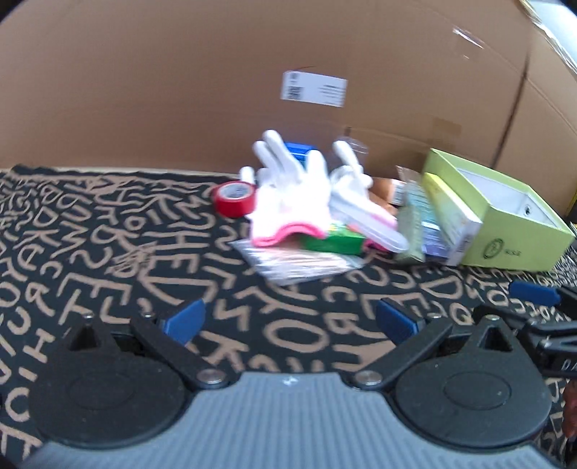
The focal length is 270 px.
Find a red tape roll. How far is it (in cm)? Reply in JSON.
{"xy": [235, 197], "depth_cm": 27.4}
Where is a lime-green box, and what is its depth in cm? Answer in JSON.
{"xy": [522, 233], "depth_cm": 25.2}
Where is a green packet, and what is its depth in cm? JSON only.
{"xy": [341, 240], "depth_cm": 24.6}
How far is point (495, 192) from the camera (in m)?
0.389
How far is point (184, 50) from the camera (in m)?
0.252
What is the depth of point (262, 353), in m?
0.161
